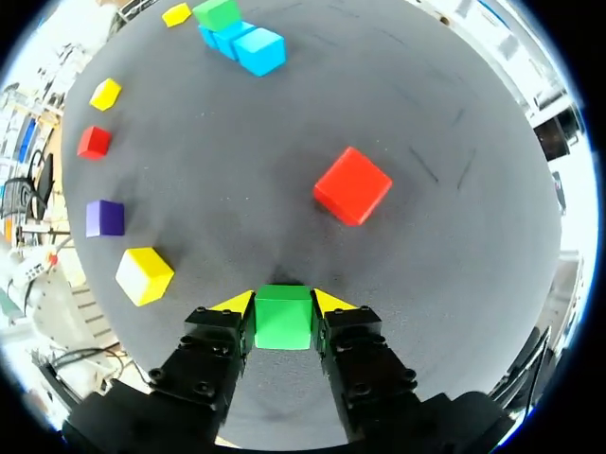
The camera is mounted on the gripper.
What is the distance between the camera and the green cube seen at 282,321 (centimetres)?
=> 9.2 cm
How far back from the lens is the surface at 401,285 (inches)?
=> 4.7 in
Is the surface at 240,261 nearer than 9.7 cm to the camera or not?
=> no
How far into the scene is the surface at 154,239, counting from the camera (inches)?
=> 5.2 in
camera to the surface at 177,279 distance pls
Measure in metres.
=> 0.130 m
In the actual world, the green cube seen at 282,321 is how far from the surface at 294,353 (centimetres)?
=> 5.4 cm
